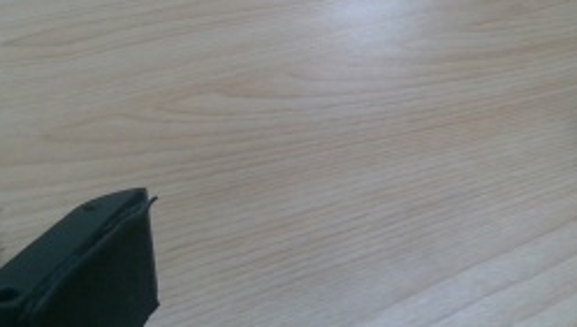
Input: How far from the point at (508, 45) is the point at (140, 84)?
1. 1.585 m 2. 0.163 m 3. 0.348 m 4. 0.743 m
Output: 2
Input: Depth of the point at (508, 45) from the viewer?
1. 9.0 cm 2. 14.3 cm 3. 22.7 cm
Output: 3
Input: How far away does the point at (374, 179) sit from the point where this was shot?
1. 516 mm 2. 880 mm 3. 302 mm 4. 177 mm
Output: 4
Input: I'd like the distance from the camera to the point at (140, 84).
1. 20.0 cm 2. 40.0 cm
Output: 1
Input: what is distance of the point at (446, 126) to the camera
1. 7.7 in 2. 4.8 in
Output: 1
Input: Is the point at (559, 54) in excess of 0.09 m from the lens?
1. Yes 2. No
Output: 1
